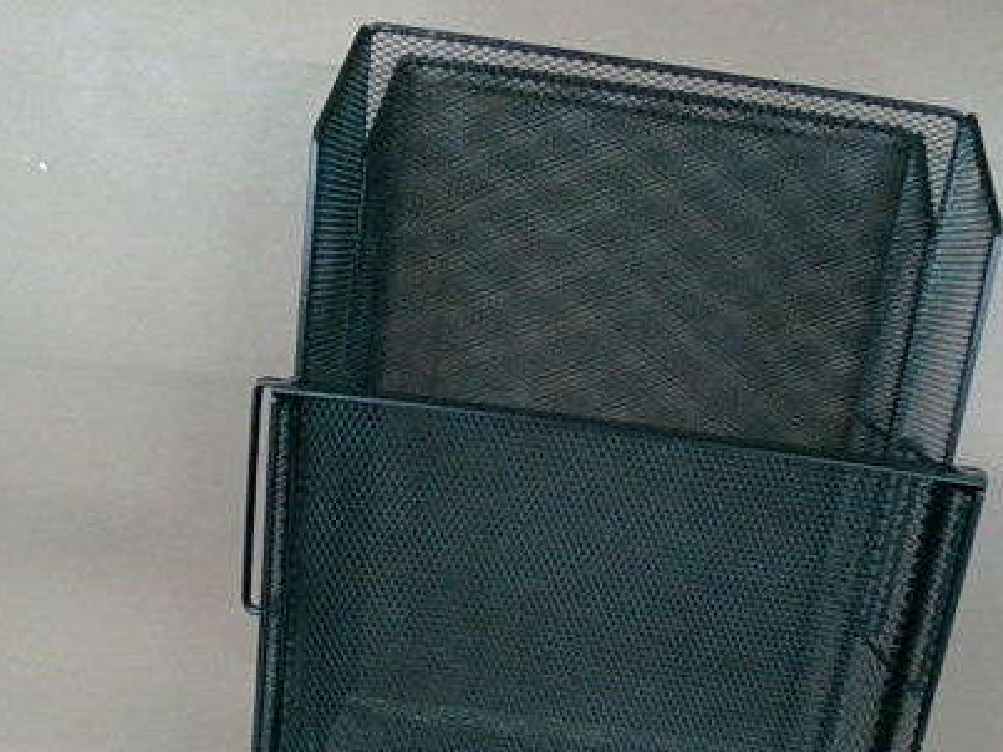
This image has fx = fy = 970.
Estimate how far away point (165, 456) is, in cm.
48.7
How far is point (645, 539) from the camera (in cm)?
47.8
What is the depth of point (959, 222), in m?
0.375
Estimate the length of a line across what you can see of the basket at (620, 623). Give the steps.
True size ≈ 24.8 cm
Opposite edges: (262, 636), (921, 724)
Size in the image = √((921 - 262)² + (724 - 636)²) = 665 px
